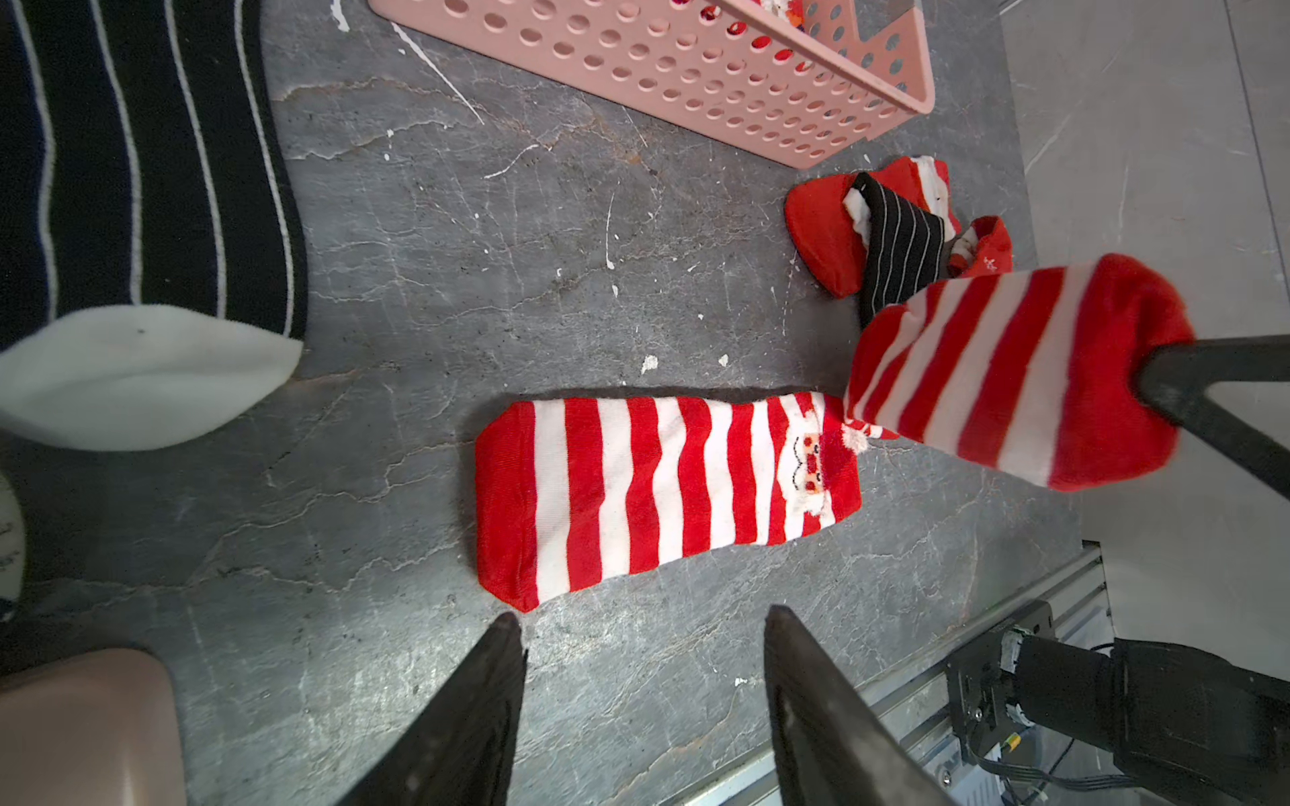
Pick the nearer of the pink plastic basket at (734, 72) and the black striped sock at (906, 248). Of the pink plastic basket at (734, 72) and the black striped sock at (906, 248), nearest the camera position is the pink plastic basket.
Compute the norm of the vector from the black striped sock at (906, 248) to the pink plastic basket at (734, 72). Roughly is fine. From the black striped sock at (906, 248) to the pink plastic basket at (734, 72) it is 21 cm.
